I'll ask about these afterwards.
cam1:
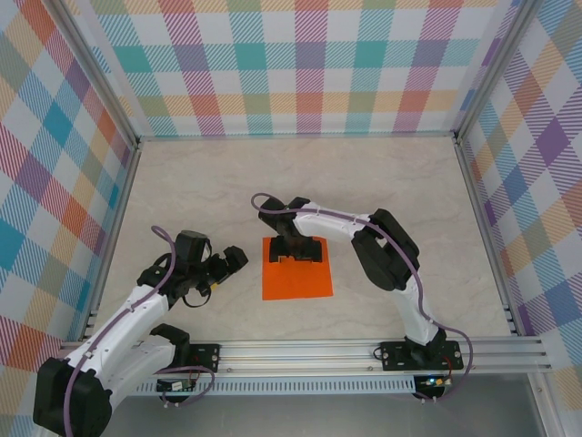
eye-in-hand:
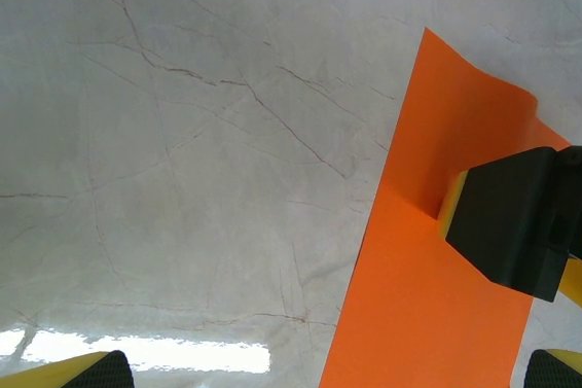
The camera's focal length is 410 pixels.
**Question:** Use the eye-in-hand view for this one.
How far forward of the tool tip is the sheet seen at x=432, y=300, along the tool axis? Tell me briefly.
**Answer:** Roughly 12.4 cm ahead of the tips.

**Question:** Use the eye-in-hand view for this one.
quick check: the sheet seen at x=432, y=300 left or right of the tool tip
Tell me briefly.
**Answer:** Pretty sure it's right.

